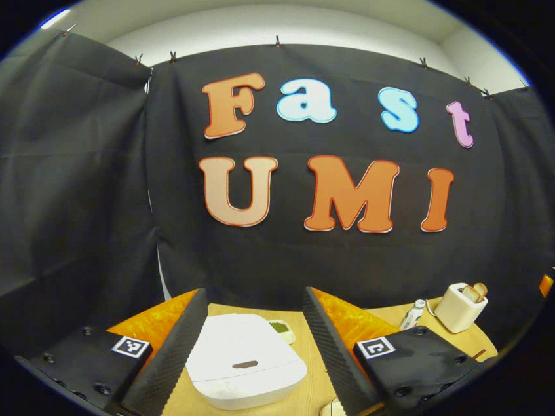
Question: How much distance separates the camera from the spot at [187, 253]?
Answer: Roughly 895 mm.

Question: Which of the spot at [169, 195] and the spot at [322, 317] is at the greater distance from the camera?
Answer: The farther one is the spot at [169, 195].

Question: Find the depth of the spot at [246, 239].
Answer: That's 820 mm.

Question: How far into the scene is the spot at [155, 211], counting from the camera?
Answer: Estimated at 831 mm.

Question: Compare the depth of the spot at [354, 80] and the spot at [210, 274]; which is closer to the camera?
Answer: I'd say the spot at [354, 80].

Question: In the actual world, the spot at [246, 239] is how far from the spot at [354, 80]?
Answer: 873 mm

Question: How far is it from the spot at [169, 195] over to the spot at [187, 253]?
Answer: My estimate is 318 mm.

